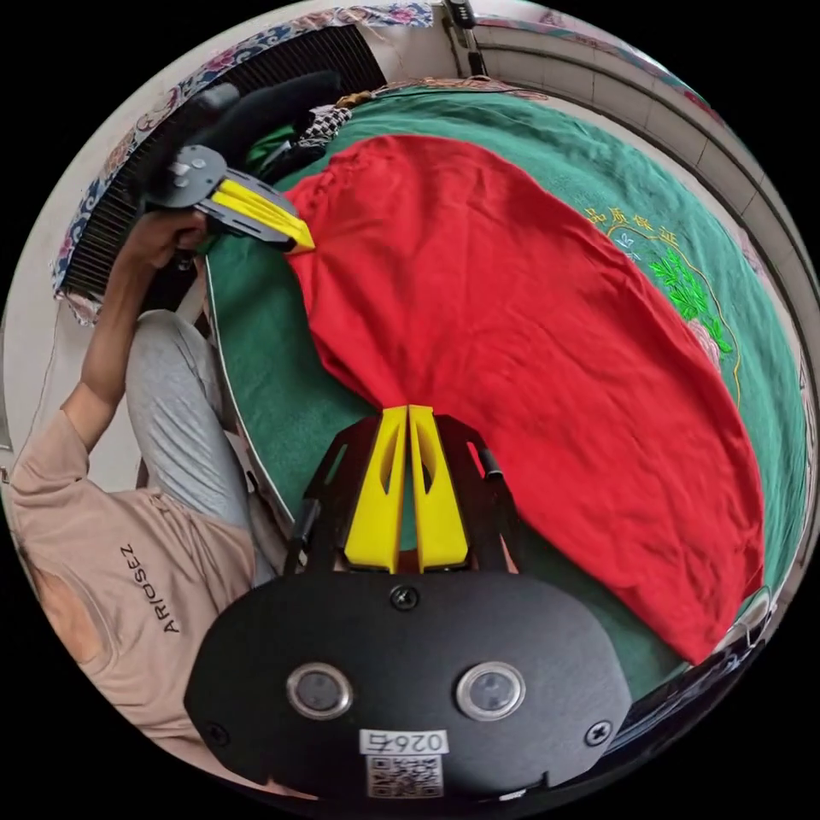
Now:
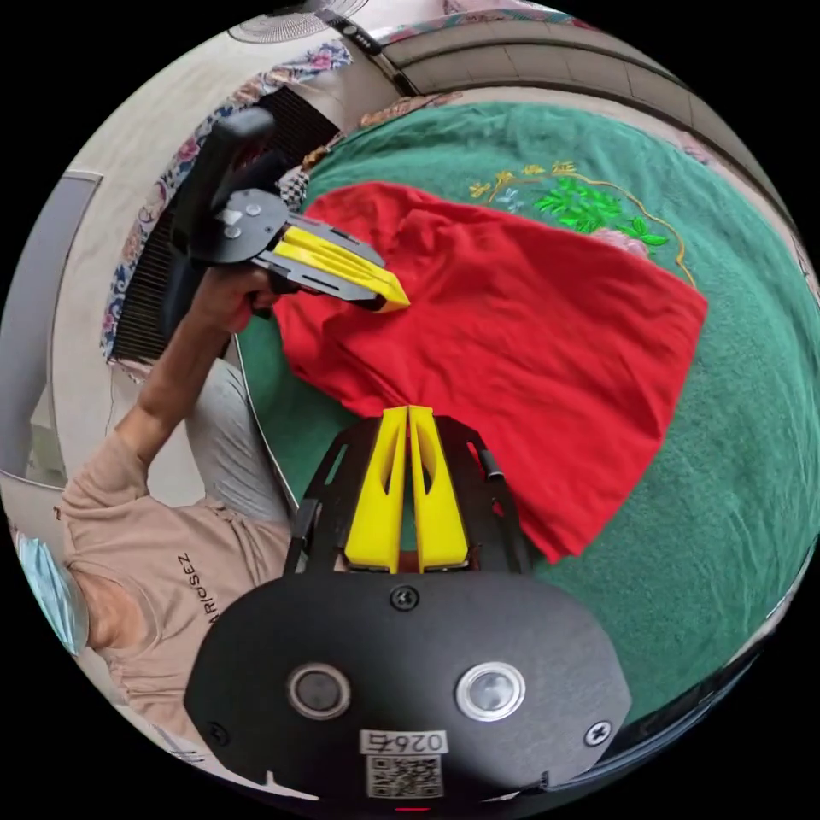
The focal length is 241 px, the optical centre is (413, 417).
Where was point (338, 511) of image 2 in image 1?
on the gripper
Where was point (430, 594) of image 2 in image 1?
on the gripper
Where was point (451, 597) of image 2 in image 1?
on the gripper
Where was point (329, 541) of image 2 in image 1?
on the gripper
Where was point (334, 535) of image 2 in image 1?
on the gripper
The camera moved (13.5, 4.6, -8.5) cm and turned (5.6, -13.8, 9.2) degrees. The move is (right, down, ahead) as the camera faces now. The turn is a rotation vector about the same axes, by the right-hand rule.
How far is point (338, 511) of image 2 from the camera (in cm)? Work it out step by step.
In image 1: it moves with the camera, so can't triangulate
Depth ≈ 7.2 cm
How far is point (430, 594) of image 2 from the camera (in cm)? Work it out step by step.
In image 1: it moves with the camera, so can't triangulate
Depth ≈ 4.5 cm
